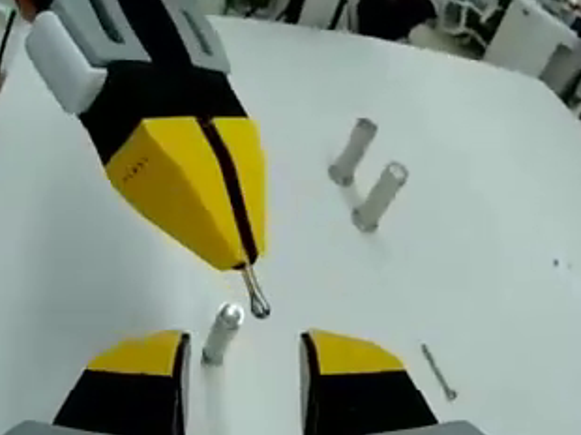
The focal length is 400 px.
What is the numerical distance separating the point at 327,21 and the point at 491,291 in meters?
2.022

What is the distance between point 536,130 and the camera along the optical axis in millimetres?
645

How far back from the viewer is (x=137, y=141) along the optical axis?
0.099m

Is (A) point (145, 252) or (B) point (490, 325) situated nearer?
(A) point (145, 252)

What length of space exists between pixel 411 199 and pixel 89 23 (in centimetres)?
34.9

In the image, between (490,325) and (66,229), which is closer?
(66,229)

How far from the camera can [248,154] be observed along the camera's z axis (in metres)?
0.129

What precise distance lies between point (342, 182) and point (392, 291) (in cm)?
11.5

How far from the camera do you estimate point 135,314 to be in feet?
0.766

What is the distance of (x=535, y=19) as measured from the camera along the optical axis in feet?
8.556

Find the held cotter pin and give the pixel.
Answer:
(255, 295)

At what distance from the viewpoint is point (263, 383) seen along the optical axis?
0.233m

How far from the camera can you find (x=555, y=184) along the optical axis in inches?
20.90

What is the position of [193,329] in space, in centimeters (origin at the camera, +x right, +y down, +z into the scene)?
(-5.9, 7.2, 24.1)

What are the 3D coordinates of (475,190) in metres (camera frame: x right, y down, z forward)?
(0.221, -0.025, 0.440)

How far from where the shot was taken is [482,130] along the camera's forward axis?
55.1 cm

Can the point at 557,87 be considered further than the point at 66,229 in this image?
Yes

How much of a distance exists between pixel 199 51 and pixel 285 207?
0.206 metres
